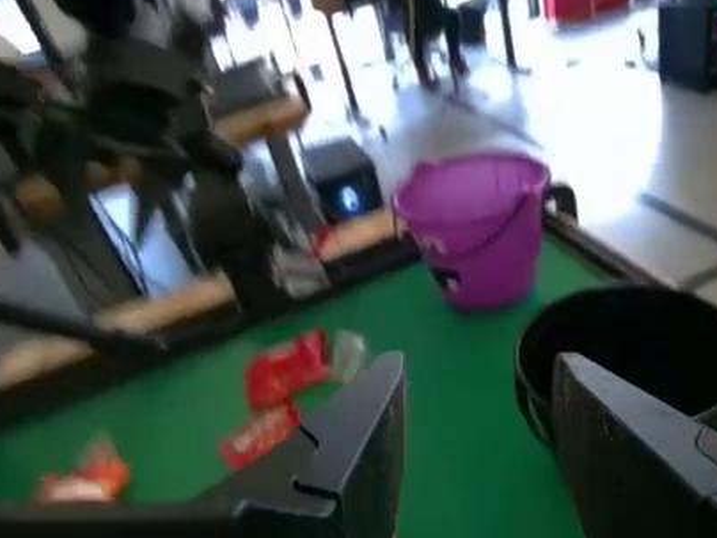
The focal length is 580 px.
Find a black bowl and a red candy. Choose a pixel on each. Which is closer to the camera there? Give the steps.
Black bowl: at (648, 332), depth ~ 43.6 cm
Red candy: at (290, 368), depth ~ 60.2 cm
Depths: 43.6 < 60.2
Closer: black bowl
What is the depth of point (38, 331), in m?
0.625
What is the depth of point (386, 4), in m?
4.255
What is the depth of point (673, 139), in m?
2.929
